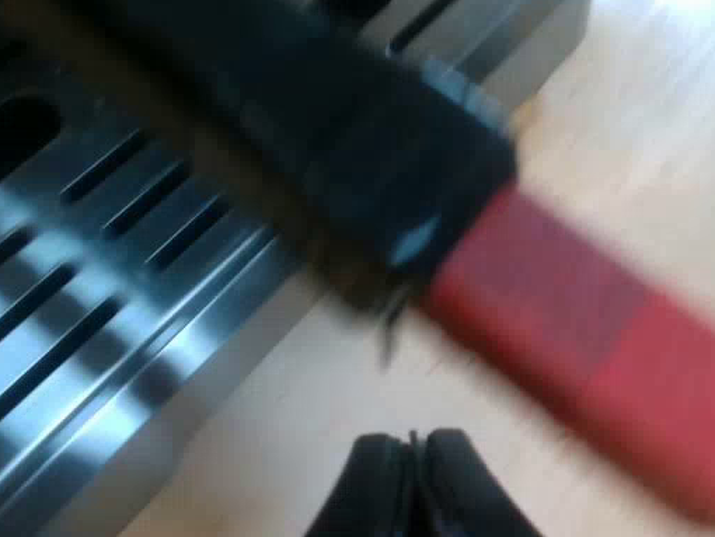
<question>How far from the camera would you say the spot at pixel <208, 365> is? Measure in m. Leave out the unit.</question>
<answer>0.233</answer>
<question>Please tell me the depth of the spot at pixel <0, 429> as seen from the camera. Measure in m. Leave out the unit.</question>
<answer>0.213</answer>
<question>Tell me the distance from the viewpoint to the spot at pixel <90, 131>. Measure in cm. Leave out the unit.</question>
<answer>25.1</answer>
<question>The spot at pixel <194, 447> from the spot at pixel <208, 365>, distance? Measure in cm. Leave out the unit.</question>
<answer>5.3</answer>
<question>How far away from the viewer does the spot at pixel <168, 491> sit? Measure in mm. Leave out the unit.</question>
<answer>267</answer>
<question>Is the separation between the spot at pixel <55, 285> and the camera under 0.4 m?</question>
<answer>Yep.</answer>
